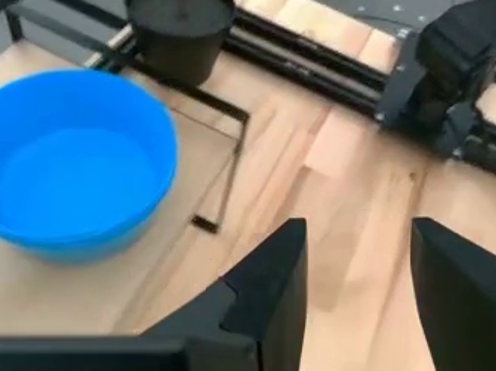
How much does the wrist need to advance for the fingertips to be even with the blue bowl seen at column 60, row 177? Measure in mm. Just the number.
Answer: 190
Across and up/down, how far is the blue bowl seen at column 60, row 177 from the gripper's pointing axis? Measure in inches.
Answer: left by 6.9, down by 2.4
